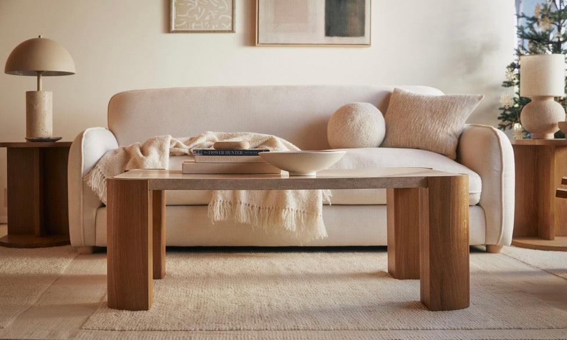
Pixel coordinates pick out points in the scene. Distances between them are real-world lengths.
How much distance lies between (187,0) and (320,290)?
97.1 inches

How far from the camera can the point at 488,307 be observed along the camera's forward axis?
5.07 feet

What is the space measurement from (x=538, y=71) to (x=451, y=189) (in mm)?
1686

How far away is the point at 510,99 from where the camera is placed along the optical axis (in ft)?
11.3

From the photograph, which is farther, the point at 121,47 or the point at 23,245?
the point at 121,47

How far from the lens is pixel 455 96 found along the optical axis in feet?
9.25

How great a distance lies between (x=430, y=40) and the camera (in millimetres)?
3689

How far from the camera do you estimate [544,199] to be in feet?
9.01

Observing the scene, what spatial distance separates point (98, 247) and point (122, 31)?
165 centimetres

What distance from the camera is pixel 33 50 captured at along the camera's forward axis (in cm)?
287

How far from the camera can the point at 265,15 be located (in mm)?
3594

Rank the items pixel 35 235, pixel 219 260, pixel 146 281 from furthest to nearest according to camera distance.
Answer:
pixel 35 235 → pixel 219 260 → pixel 146 281

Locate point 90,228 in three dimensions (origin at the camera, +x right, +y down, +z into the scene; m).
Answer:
(-0.83, 0.25, 2.39)

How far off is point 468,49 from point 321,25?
1.00 metres

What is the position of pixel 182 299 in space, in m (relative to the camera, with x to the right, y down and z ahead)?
(-0.30, 0.38, 1.65)

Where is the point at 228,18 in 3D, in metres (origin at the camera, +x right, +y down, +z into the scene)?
(-0.36, -0.98, 3.61)

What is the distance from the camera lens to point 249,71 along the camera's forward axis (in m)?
3.65

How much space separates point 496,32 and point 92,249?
114 inches

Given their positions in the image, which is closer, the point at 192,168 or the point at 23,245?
the point at 192,168

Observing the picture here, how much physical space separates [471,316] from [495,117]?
100 inches

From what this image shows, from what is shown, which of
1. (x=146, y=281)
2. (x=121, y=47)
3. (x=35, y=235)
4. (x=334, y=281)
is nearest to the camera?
(x=146, y=281)

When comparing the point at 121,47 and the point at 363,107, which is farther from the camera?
the point at 121,47

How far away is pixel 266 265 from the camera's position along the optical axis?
2.17m
